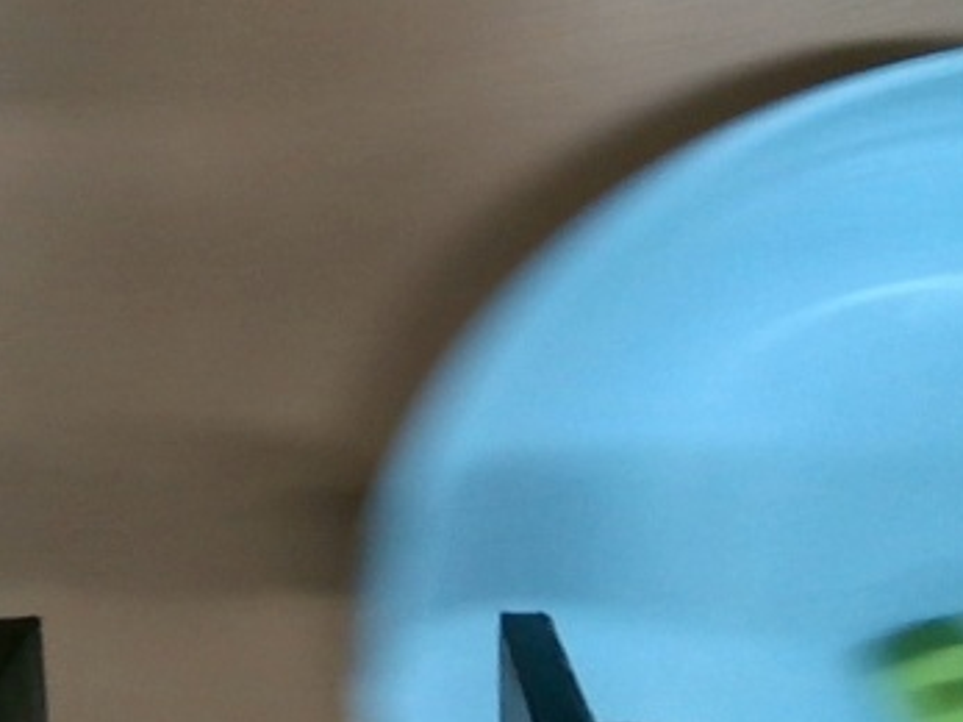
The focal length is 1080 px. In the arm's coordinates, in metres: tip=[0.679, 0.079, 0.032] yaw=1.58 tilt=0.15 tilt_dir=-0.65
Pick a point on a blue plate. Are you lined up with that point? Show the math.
Blue plate: at (867, 373)
Going straight down, the gripper lands at: (297, 542)
Offset right in the image ≈ 0.097 m
Offset up in the image ≈ 0.036 m
Image right, in the arm's axes = (cos(yaw), sin(yaw)) = (cos(1.58), sin(1.58)) = (-0.009, 1.000)
Image up, in the arm's axes = (-sin(yaw), cos(yaw)) = (-1.000, -0.009)
Move = offset right × image right + offset up × image up = 0.097 × (-0.009, 1.000) + 0.036 × (-1.000, -0.009) = (-0.037, 0.097) m
New position = tip + move = (0.679, 0.079) + (-0.037, 0.097) = (0.642, 0.176) m
Distance to move = √((-0.037)² + 0.097²) = 0.104 m
Lined up (within 0.02 m)? 0.104 ≥ 0.02, so no
